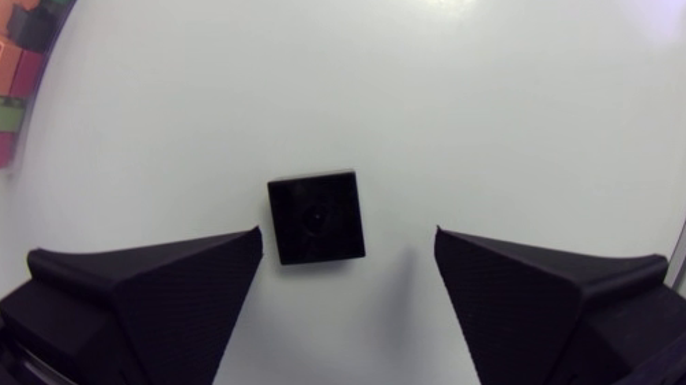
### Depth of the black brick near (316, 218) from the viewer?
4.3 inches

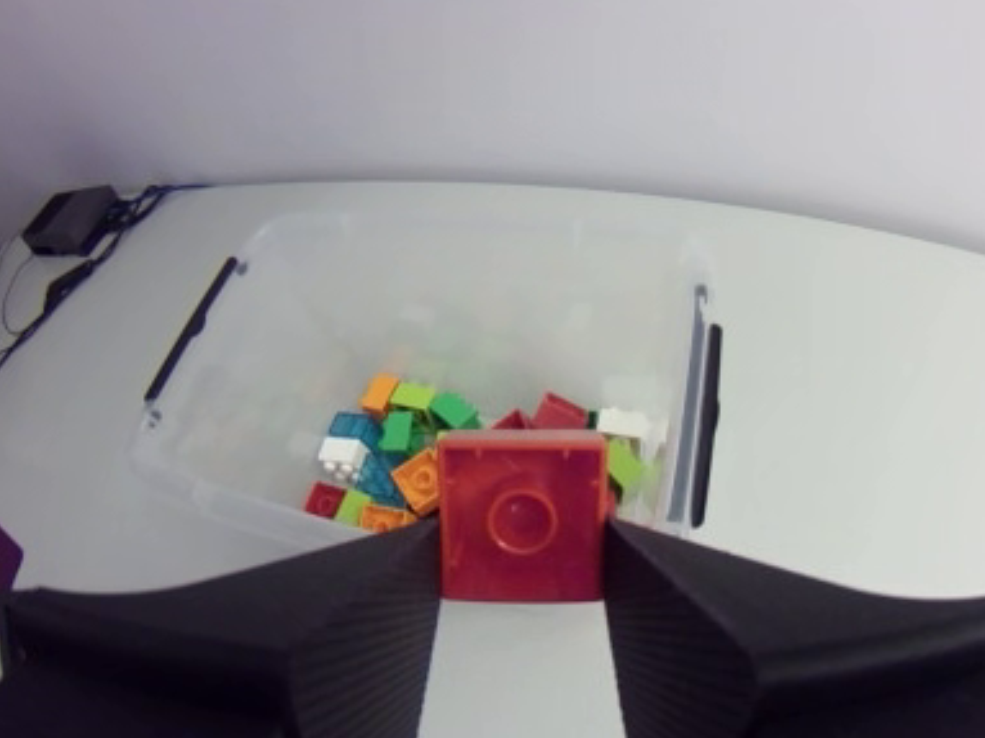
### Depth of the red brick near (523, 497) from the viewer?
4.3 inches

